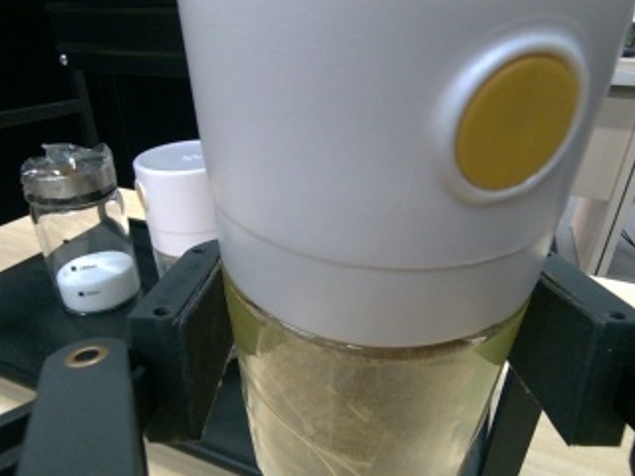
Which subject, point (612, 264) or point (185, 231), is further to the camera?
point (612, 264)

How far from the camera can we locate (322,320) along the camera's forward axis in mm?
52

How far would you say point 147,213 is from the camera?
0.23m

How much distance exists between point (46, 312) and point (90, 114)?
194 mm

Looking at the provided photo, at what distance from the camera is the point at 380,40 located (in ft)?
0.11

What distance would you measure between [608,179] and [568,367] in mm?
1561

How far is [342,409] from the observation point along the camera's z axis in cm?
6.2

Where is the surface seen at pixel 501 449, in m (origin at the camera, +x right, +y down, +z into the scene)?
(0.056, 0.065, 0.130)

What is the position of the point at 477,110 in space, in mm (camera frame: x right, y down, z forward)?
(13, -11, 36)

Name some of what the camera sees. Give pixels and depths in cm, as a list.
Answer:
- jar (381, 179): 4.0 cm

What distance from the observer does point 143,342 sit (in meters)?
0.06

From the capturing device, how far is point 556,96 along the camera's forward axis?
37 mm

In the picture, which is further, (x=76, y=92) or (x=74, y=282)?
(x=76, y=92)

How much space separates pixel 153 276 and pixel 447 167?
360 mm

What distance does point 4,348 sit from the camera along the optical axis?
287 mm

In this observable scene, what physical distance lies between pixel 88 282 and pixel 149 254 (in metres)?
0.09

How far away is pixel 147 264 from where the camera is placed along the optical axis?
38.2 cm

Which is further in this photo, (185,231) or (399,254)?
(185,231)
